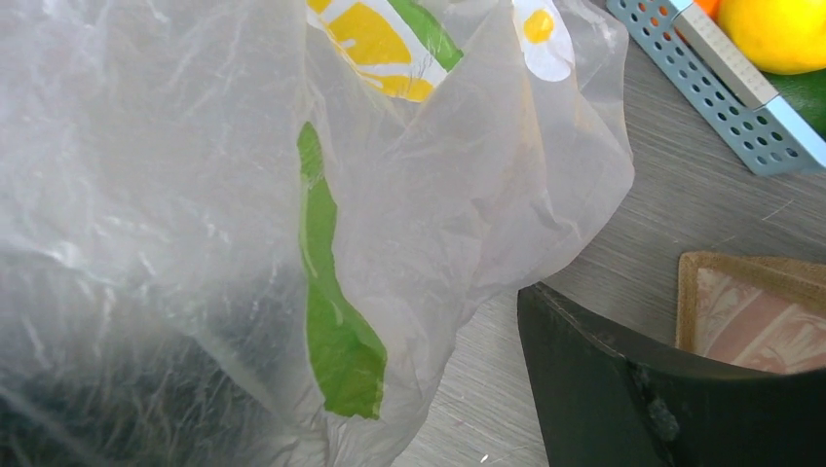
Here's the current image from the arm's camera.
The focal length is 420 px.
Q1. Is the yellow fruit at pixel x=775, y=28 still farther away than 8.7 centimetres along the line the tool tip is pointing?
A1. yep

Q2. Could you tell me how far to the left or right the yellow fruit at pixel x=775, y=28 is from the fingers?
A2. right: 21.1 centimetres

